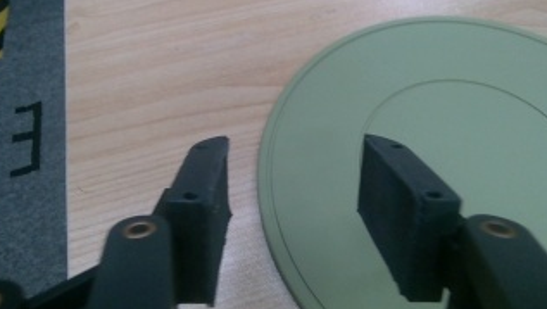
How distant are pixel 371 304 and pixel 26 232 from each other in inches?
33.37

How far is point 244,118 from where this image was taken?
0.548 feet

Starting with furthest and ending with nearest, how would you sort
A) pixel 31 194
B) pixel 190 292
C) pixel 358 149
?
pixel 31 194 > pixel 358 149 > pixel 190 292

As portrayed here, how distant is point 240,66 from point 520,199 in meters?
0.128

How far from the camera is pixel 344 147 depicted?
6.22 inches

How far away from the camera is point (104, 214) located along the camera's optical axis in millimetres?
150

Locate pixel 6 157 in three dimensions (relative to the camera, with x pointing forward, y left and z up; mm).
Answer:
(841, 623, -8)

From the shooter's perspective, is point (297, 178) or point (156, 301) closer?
point (156, 301)

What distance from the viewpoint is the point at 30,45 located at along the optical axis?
0.985 metres

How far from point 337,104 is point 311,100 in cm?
1.2

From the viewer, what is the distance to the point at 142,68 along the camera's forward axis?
0.182 m

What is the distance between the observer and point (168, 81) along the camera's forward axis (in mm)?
178

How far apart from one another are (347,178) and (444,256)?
77mm

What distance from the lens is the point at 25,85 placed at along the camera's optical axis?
0.927 metres

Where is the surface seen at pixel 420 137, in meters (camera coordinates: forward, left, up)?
(0.157, -0.060, 0.007)

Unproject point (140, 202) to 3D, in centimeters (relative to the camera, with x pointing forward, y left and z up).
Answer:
(15.2, 5.5, -2.0)

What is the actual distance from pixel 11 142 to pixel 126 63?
0.870 m

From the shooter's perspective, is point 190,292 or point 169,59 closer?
point 190,292

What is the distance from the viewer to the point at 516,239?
6.6 centimetres

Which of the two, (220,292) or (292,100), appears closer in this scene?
(220,292)

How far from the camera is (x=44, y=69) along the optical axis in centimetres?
94.5

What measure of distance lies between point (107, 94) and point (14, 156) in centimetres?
84.6

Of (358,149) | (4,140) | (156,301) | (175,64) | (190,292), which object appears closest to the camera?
(156,301)
